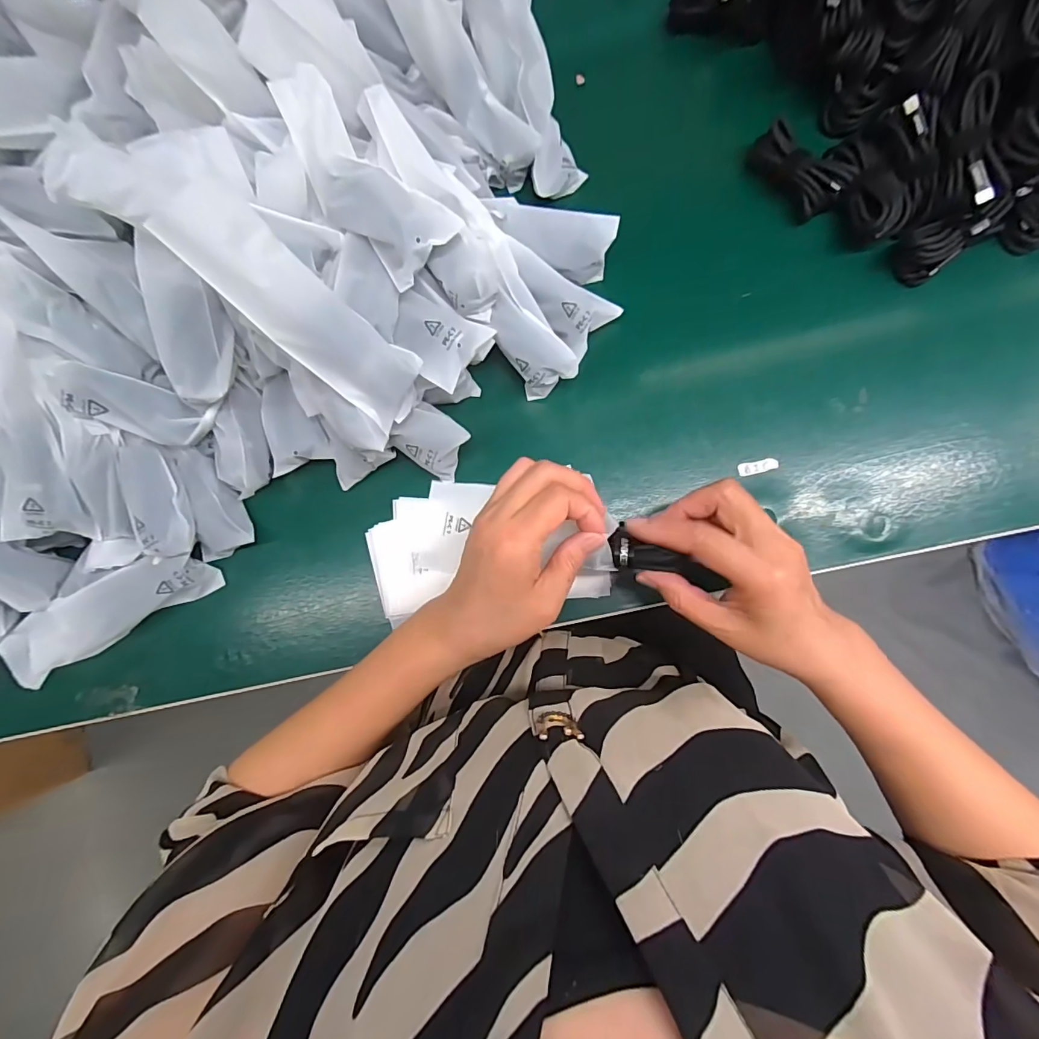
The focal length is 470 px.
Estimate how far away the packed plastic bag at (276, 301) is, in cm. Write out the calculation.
Edges: (138, 143), (387, 437)
Real size ≈ 21.5 cm
Apparent size = √((387 − 138)² + (437 − 143)²) = 385 px
Distance = focal length × real size ÷ apparent size = 470 × 21.5 ÷ 385 = 26.2 cm
